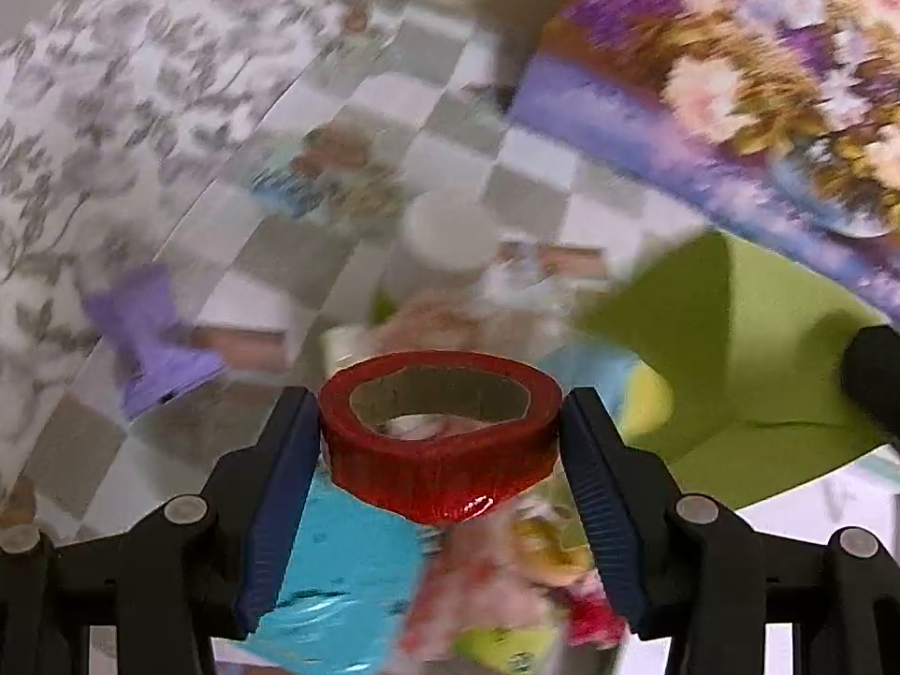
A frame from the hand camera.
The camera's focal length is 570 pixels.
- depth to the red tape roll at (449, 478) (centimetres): 10.4
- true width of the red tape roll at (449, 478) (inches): 1.9
